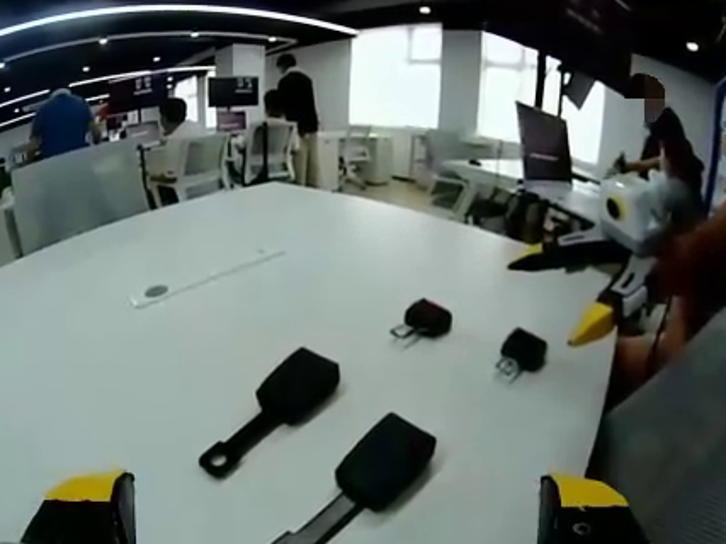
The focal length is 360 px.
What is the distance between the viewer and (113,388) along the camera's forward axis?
0.301 m

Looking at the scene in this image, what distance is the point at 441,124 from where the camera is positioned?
14.617 ft

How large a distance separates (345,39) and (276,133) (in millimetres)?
3459

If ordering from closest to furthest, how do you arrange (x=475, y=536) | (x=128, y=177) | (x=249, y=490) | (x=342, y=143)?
(x=475, y=536) < (x=249, y=490) < (x=128, y=177) < (x=342, y=143)

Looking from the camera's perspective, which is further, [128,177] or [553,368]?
[128,177]

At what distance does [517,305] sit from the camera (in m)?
0.513

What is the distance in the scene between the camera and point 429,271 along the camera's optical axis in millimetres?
602

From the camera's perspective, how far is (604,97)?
9.622 feet

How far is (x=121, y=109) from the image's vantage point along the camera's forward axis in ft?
9.001

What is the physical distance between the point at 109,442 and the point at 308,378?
0.202 metres

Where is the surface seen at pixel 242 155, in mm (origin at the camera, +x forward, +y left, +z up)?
(2747, 975, 980)

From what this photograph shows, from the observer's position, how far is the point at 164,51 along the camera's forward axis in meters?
4.843

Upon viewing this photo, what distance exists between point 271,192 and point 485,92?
13.078ft

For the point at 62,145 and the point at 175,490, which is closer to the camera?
the point at 175,490

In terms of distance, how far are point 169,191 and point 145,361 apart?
245.1 cm

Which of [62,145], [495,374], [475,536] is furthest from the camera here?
[62,145]

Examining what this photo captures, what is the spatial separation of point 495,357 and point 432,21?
16.890 ft

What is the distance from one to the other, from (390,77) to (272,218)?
4.819 meters

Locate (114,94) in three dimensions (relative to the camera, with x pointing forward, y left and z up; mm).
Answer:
(2667, 2427, 1879)

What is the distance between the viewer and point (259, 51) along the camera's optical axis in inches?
209.35

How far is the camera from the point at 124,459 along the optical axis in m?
0.227

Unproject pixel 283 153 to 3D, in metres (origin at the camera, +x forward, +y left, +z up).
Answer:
(2.907, 0.663, 1.019)

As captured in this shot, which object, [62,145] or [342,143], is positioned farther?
[342,143]
